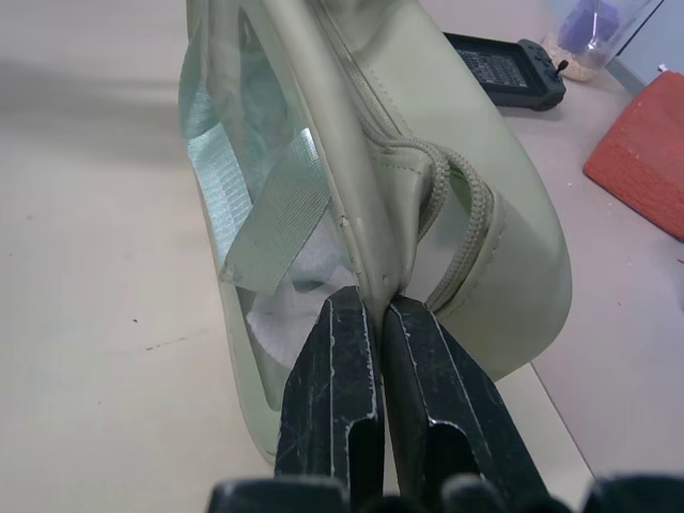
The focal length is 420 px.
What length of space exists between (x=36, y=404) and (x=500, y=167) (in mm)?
217

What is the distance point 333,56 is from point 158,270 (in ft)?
0.595

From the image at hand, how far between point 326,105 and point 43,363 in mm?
193

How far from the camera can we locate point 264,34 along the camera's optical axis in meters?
0.118

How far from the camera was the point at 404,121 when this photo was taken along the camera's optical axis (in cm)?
12.4

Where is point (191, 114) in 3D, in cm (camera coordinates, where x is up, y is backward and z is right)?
(8.1, -24.2, -8.5)

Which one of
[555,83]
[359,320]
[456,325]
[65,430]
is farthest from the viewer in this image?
[555,83]

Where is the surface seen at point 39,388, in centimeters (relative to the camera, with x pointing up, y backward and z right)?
(-6.2, -19.4, -13.9)

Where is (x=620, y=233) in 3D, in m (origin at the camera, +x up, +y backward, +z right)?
(0.020, -0.383, 0.256)

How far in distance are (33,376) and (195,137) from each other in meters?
0.151

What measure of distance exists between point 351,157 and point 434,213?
0.074 ft

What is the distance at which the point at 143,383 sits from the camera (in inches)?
8.15

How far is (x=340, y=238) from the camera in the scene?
0.096m

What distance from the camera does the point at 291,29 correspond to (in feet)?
0.347

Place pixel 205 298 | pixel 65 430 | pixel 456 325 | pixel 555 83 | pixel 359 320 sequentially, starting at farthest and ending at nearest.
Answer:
1. pixel 555 83
2. pixel 205 298
3. pixel 65 430
4. pixel 456 325
5. pixel 359 320

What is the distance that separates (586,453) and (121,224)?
0.308 metres

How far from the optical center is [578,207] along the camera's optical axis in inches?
15.37

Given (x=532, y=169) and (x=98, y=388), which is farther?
(x=98, y=388)

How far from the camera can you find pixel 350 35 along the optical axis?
0.465ft

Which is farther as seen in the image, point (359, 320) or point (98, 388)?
point (98, 388)

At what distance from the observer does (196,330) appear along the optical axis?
9.01 inches

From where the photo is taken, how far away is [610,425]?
263mm

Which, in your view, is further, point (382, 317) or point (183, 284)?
point (183, 284)
